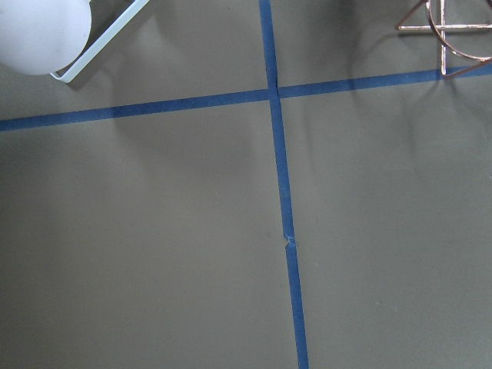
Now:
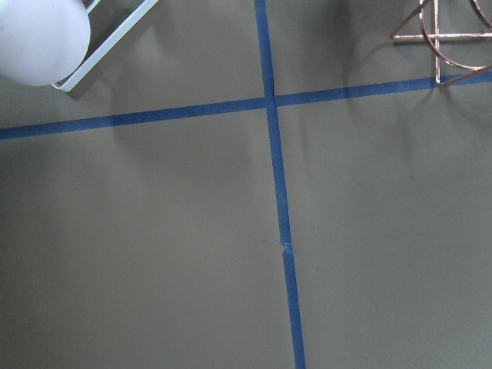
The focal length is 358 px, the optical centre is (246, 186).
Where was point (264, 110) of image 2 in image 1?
[268, 102]
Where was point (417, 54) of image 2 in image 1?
[422, 46]
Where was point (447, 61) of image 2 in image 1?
[453, 51]
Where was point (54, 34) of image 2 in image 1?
[55, 20]
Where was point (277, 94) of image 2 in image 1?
[280, 85]
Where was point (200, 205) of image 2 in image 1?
[202, 198]
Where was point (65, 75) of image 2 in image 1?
[65, 65]
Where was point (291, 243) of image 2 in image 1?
[294, 237]
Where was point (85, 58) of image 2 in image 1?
[86, 48]
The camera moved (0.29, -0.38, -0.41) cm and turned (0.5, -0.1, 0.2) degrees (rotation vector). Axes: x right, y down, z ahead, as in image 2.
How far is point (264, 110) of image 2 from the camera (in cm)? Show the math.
Same point in image 1: (268, 102)
Lens distortion: small
Corrected for the turn = (268, 102) rotated by (-0.5, 0.1, -0.2) degrees = (268, 105)
Parallax in y = 105 − 110 = -5 px, too small to triangulate
Estimated depth ≈ 32.7 cm
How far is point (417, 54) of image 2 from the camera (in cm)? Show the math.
Same point in image 1: (422, 46)
Lens distortion: small
Corrected for the turn = (422, 46) rotated by (-0.5, 0.1, -0.2) degrees = (422, 49)
Parallax in x = 422 − 417 = 5 px, too small to triangulate
Estimated depth ≈ 32.2 cm
